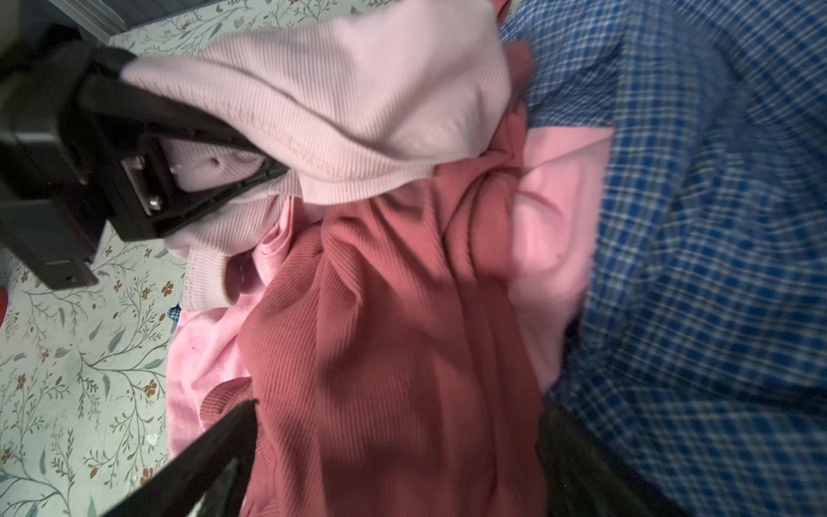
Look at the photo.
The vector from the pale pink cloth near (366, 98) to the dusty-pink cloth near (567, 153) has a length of 96 mm.
